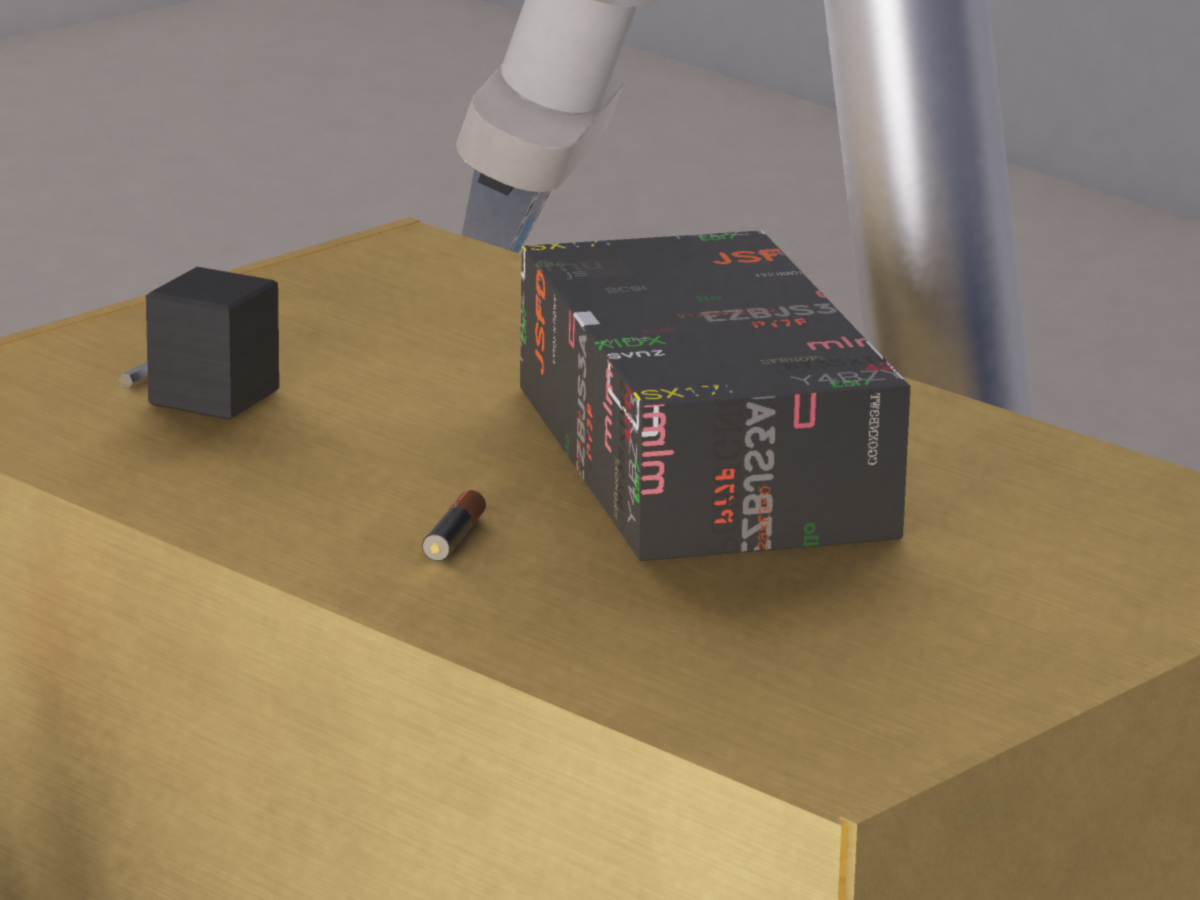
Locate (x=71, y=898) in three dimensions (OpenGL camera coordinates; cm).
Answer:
(-20.1, -17.0, -148.9)

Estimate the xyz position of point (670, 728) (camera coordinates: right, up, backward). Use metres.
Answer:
(0.023, -0.089, -1.255)

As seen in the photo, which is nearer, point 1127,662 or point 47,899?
point 1127,662

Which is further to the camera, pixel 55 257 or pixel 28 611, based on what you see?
pixel 55 257

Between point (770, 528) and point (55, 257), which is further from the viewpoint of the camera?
point (55, 257)

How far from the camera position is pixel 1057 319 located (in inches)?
174.61

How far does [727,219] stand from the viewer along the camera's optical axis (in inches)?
187.31

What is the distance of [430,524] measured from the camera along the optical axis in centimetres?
141.1

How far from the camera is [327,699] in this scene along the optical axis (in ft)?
4.430

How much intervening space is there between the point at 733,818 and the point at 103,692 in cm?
31.2

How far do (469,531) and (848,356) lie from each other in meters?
0.150

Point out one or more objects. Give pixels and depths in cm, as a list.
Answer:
- box [712, 395]: 137.0 cm
- battery [454, 525]: 138.6 cm

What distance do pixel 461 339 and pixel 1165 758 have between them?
0.402 metres

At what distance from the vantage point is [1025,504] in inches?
56.69

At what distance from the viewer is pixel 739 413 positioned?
1371 millimetres

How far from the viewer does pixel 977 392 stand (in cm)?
164.3

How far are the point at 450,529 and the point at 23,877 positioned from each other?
0.251 meters

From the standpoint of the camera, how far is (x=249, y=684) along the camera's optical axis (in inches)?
54.27
